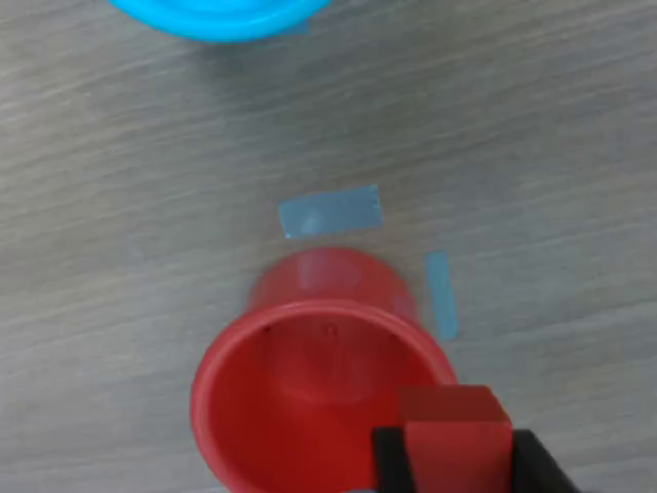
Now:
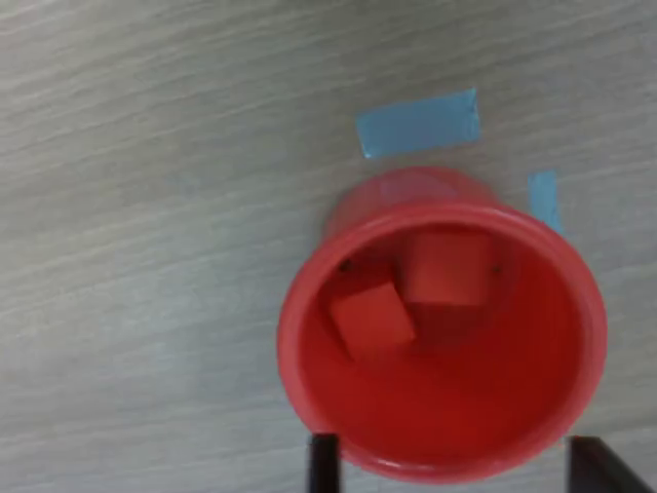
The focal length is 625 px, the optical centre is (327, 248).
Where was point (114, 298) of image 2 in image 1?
[67, 353]
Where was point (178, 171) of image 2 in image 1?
[123, 245]
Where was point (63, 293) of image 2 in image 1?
[21, 348]
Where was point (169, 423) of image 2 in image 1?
[117, 462]
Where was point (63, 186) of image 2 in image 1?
[22, 257]
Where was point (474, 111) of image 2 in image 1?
[377, 202]
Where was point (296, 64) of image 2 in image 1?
[225, 160]
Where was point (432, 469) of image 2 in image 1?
out of view
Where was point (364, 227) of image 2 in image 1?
[263, 319]
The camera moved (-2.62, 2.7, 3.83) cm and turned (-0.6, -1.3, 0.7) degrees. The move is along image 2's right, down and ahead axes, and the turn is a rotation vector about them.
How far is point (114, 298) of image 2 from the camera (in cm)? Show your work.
Same point in image 1: (67, 353)
Lens distortion: small
With the camera's turn undone = (67, 353) rotated by (0.6, 1.3, -0.7) degrees = (85, 348)
Shift in y = 348 − 298 = 50 px
Pixels from centre = 348 − 248 = 100 px
Depth = (focal length × move down − pixels from centre × move ahead) ÷ shift = (625 × 2.7 − 100 × 3.83) ÷ 50 = (1687.5 − 383) ÷ 50 = 1304.5 ÷ 50 = 26.1 cm
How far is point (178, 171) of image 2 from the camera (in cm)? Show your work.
Same point in image 1: (123, 245)
Lens distortion: small
With the camera's turn undone = (123, 245) rotated by (0.6, 1.3, -0.7) degrees = (139, 241)
Shift in y = 241 − 171 = 70 px
Pixels from centre = 241 − 248 = -7 px
Depth = (focal length × move down − pixels from centre × move ahead) ÷ shift = (625 × 2.7 − (-7) × 3.83) ÷ 70 = (1687.5 − (-26.81)) ÷ 70 = 1714.31 ÷ 70 = 24.5 cm
